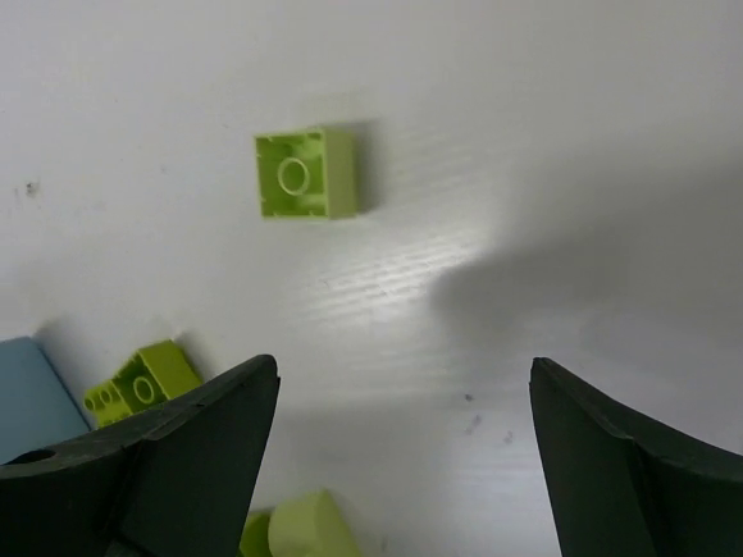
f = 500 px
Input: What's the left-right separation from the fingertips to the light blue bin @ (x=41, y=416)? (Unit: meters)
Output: That's 0.212 meters left.
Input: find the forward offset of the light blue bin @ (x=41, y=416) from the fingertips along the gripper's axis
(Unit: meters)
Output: Approximately 0.051 meters.
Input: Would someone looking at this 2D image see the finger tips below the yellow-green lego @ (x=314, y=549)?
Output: No.
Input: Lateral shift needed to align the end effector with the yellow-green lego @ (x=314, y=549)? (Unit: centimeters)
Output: Should be 4.1 centimeters left.
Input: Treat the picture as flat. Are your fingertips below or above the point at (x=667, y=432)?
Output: The fingertips appear above the point at (x=667, y=432) in the picture.
